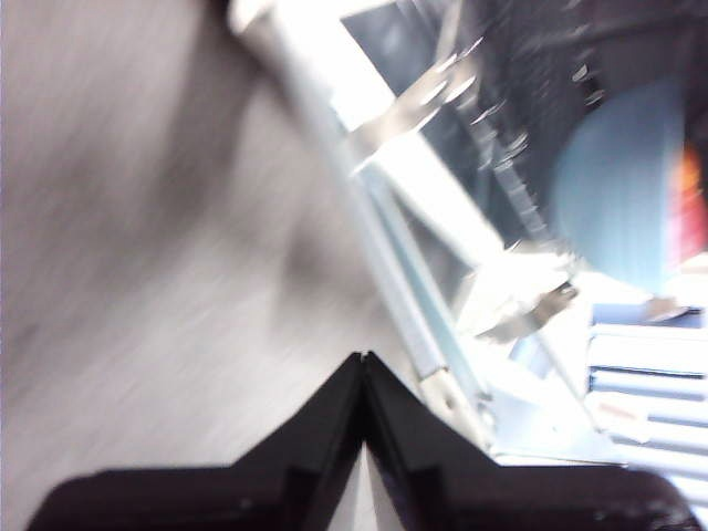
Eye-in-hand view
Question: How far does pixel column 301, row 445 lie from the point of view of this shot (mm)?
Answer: The camera is separated from pixel column 301, row 445 by 85 millimeters.

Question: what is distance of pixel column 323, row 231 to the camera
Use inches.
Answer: Pixel column 323, row 231 is at a depth of 11.2 inches.

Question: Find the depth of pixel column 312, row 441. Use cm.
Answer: Measured from the camera, pixel column 312, row 441 is 8.6 centimeters away.

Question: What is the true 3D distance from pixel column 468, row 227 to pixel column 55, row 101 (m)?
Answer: distance from pixel column 468, row 227 to pixel column 55, row 101 is roughly 0.235 meters

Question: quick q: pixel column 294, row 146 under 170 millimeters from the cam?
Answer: no

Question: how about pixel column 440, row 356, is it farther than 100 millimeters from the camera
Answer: yes

